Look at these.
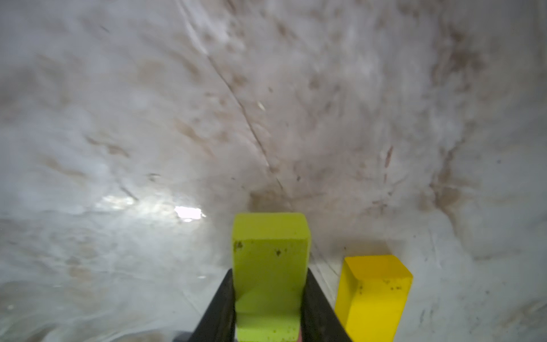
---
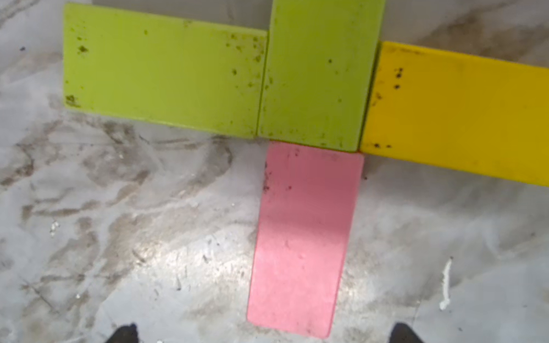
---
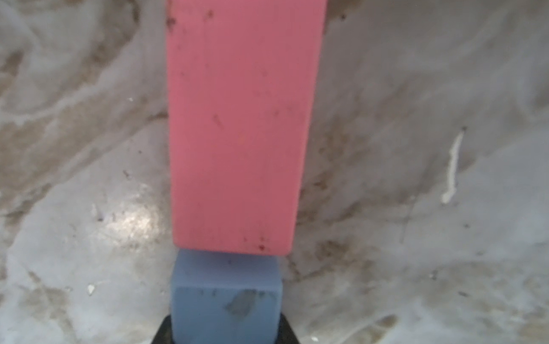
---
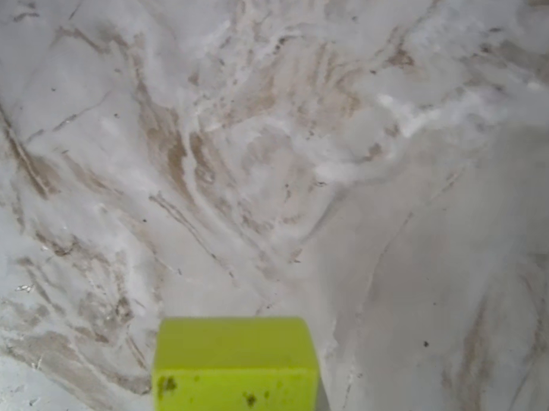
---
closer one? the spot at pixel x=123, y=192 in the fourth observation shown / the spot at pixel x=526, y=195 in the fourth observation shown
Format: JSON {"value": "spot at pixel x=123, y=192 in the fourth observation shown"}
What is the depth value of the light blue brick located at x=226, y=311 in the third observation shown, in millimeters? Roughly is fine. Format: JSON {"value_mm": 74}
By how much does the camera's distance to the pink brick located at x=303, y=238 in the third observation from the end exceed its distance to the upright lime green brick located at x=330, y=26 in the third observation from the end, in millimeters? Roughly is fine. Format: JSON {"value_mm": 20}
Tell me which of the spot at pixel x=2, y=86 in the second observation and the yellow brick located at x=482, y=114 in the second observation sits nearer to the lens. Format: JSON {"value": "yellow brick located at x=482, y=114 in the second observation"}
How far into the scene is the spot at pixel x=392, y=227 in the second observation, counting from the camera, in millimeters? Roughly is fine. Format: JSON {"value_mm": 131}
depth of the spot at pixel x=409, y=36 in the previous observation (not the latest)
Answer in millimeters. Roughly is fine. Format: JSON {"value_mm": 70}
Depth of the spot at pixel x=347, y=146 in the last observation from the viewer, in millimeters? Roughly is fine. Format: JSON {"value_mm": 206}
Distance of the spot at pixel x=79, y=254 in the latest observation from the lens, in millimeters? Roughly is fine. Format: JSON {"value_mm": 176}
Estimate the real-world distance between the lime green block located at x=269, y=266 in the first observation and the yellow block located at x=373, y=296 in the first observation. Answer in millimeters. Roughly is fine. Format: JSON {"value_mm": 61}
